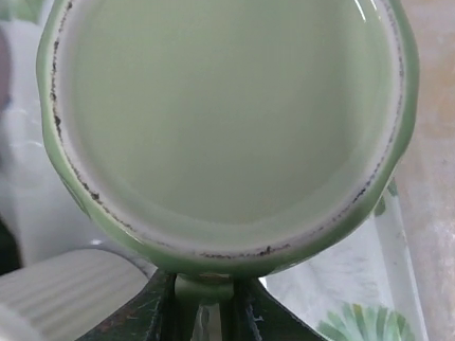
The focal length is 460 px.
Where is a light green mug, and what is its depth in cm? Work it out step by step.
Position in the image: (228, 66)
Edges: (43, 123), (413, 123)
Apparent span = 413 - 43 = 370 px
True span ≈ 8.3 cm
Depth = focal length · true span / apparent span = 460 · 8.3 / 370 = 10.3 cm
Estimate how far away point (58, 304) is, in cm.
18.8
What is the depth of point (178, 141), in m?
0.103
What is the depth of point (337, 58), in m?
0.101
